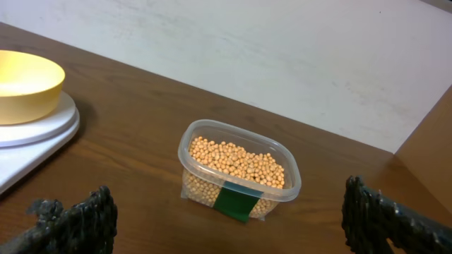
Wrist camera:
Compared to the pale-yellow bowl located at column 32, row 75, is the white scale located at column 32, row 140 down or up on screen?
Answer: Down
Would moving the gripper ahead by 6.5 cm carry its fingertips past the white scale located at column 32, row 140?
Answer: No
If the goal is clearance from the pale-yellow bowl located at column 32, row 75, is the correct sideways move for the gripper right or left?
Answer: Right
